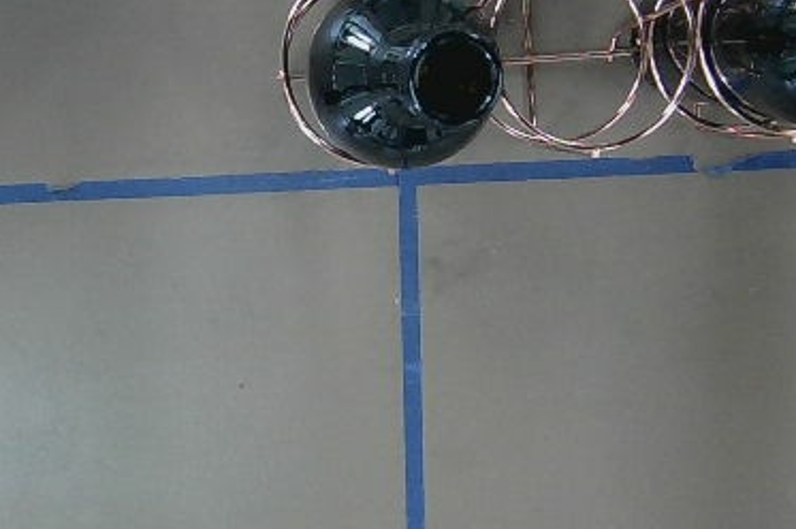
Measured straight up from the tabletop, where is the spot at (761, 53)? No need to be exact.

6 inches

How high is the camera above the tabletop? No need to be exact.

21 inches

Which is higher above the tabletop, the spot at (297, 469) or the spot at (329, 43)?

the spot at (329, 43)

